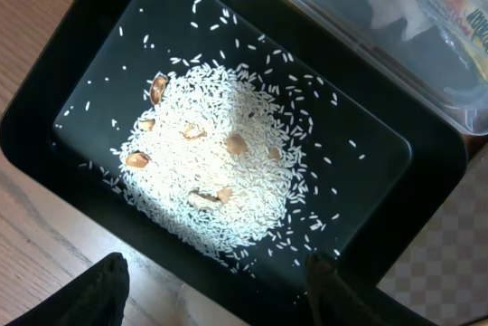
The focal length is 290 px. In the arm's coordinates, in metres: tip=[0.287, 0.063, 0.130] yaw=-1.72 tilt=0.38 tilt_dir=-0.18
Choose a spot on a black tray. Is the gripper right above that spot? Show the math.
Black tray: at (394, 186)
Going straight down, the gripper lands at: (211, 192)
Error right in the picture ≈ 0.146 m
Error up in the picture ≈ 0.007 m
Picture right, in the arm's axes = (cos(yaw), sin(yaw)) = (cos(-1.72), sin(-1.72)) = (-0.149, -0.989)
Picture up, in the arm's axes = (-sin(yaw), cos(yaw)) = (0.989, -0.149)
Move = error right * picture right + error up * picture up = 0.146 * (-0.149, -0.989) + 0.007 * (0.989, -0.149) = (-0.015, -0.145) m
New position = tip + move = (0.287, 0.063) + (-0.015, -0.145) = (0.272, -0.082) m
Distance to move = sqrt((-0.015)^2 + (-0.145)^2) = 0.146 m
Lined up (within 0.02 m)? 0.146 >= 0.02, so no
